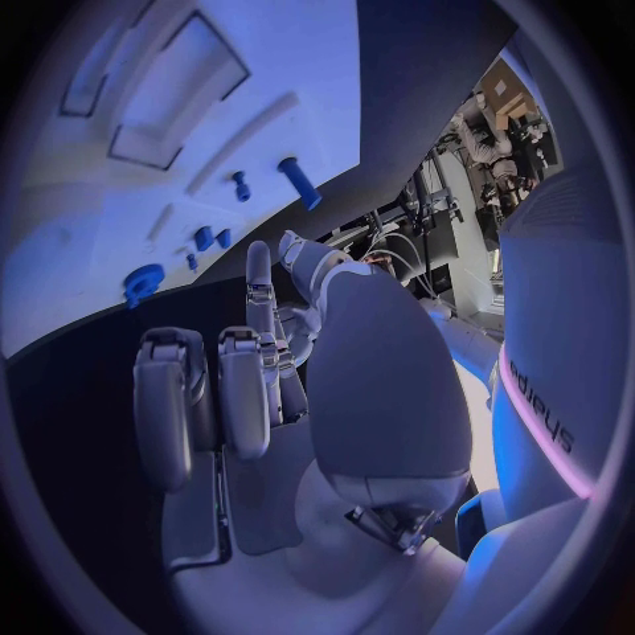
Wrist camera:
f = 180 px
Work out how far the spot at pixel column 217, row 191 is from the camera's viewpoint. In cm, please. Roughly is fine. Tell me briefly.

Its depth is about 14 cm.

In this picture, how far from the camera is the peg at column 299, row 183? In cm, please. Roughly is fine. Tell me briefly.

Around 15 cm.

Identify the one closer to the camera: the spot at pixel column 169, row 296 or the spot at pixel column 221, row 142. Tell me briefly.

The spot at pixel column 221, row 142 is closest.

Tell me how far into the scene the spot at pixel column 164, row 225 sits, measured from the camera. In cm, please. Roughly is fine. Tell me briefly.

The spot at pixel column 164, row 225 sits about 13 cm away.

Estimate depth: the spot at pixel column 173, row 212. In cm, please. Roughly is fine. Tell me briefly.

The depth is 13 cm.

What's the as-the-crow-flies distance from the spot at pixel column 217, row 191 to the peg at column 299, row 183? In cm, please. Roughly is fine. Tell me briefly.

About 8 cm, straight-line.

